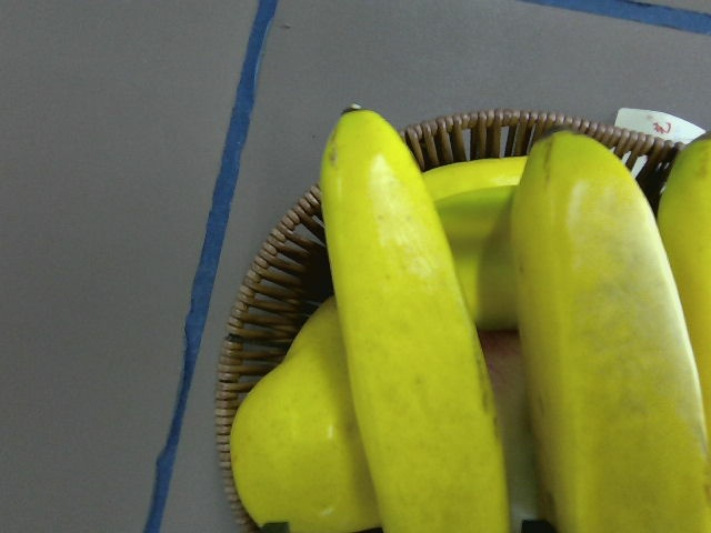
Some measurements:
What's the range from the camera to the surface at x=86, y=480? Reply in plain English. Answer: Approximately 25.3cm.
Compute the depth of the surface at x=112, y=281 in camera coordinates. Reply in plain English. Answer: I'd estimate 25.5cm.
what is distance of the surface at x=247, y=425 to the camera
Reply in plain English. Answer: Roughly 17.2cm from the viewpoint.
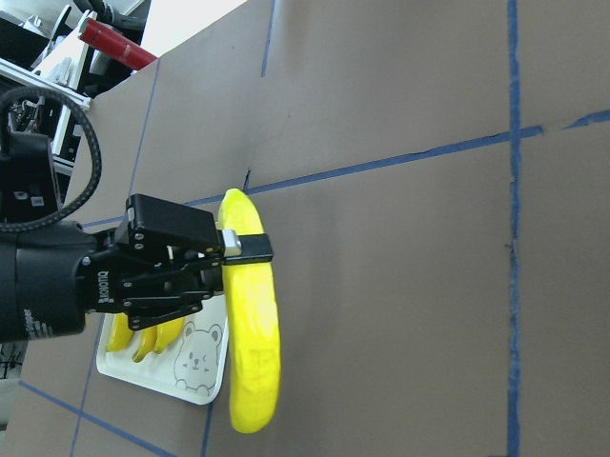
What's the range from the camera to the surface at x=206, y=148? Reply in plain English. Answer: Approximately 80.7cm.
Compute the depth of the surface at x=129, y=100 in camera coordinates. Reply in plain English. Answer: I'd estimate 112.2cm.
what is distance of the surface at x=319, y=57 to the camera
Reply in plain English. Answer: Roughly 65.3cm from the viewpoint.
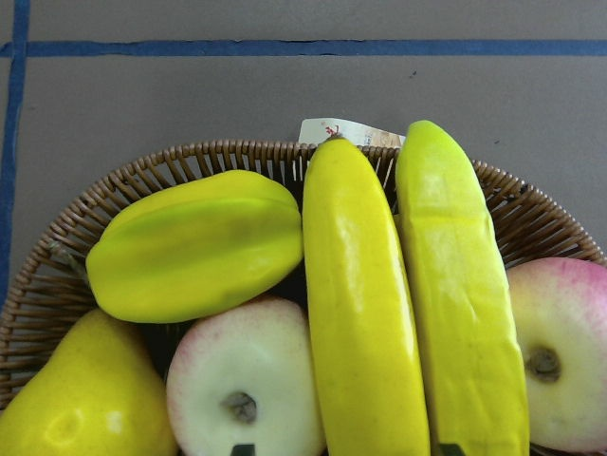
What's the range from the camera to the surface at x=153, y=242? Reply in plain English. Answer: Approximately 18.4cm.
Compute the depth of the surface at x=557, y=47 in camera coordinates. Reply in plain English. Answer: I'd estimate 27.1cm.
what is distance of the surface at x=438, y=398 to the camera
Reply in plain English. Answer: Roughly 15.0cm from the viewpoint.
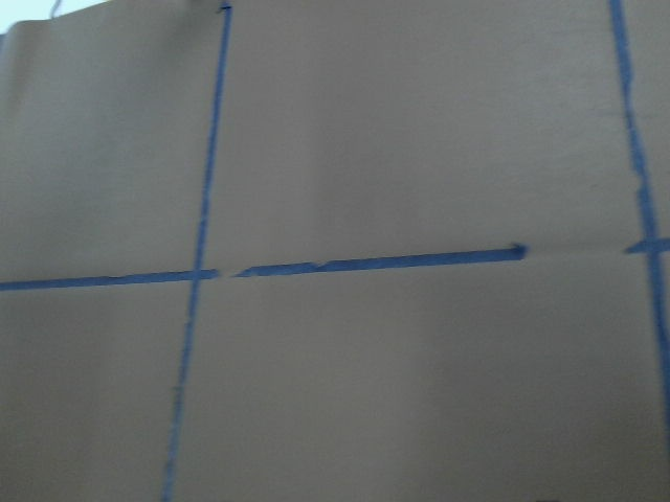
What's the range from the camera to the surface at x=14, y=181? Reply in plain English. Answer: Approximately 61.4cm.
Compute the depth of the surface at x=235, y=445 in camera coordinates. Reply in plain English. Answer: I'd estimate 41.9cm.
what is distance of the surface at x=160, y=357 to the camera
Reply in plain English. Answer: Roughly 46.8cm from the viewpoint.
